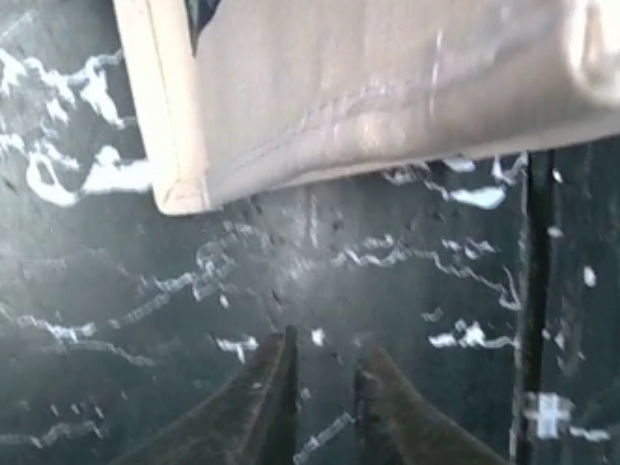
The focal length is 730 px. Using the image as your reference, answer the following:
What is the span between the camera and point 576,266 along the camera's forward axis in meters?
0.348

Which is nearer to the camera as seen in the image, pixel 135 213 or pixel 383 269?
pixel 135 213

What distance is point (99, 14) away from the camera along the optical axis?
0.293 m

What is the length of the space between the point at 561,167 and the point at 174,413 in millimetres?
209

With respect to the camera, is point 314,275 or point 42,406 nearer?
point 42,406

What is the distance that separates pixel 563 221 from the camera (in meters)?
0.346

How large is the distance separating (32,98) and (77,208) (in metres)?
0.045

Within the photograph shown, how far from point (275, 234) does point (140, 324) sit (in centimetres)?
6.6

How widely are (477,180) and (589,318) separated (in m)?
0.090

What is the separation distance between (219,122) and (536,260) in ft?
0.560

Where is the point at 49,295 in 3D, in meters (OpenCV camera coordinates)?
(-0.101, 0.025, 0.286)

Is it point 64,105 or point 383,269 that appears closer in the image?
point 64,105

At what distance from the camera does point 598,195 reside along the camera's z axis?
0.350 metres

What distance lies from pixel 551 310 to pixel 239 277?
151 millimetres

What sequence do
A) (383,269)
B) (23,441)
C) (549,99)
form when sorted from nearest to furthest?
(549,99)
(23,441)
(383,269)

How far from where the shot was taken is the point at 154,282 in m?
0.296

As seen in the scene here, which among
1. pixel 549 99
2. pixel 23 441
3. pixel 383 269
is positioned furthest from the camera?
pixel 383 269

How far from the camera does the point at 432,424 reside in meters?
0.098

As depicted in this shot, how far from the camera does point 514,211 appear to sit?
337mm

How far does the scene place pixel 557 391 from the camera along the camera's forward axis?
13.60 inches

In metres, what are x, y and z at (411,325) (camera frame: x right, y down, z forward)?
(0.045, 0.042, 0.324)

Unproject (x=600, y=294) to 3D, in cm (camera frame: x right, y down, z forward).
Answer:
(14.2, 3.0, 35.1)

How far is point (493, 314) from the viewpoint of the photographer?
13.16 inches
